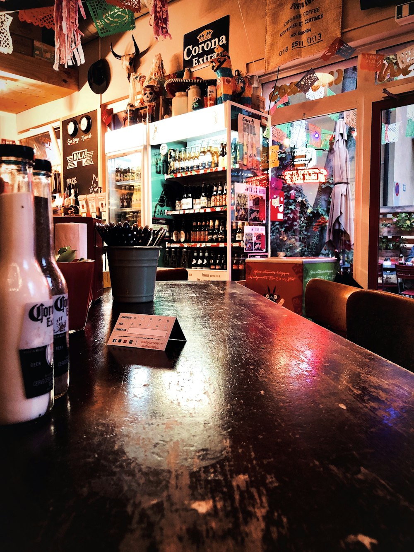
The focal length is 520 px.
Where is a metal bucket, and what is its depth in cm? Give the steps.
Pixel: (132, 273)
Edges: (131, 245), (134, 302)
Apparent size = √((134 − 131)² + (302 − 245)²) = 57 px
Actual size ≈ 13.0 cm
Depth = focal length × actual size / apparent size = 520 × 13.0 / 57 = 118.6 cm
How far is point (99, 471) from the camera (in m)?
0.66
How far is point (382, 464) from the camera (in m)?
0.67
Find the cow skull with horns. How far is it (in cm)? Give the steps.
Pixel: (132, 73)
Edges: (132, 36), (137, 104)
Apparent size = √((137 − 132)² + (104 − 36)²) = 68 px
Actual size ≈ 42.9 cm
Depth = focal length × actual size / apparent size = 520 × 42.9 / 68 = 328.1 cm
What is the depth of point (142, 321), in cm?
91.5
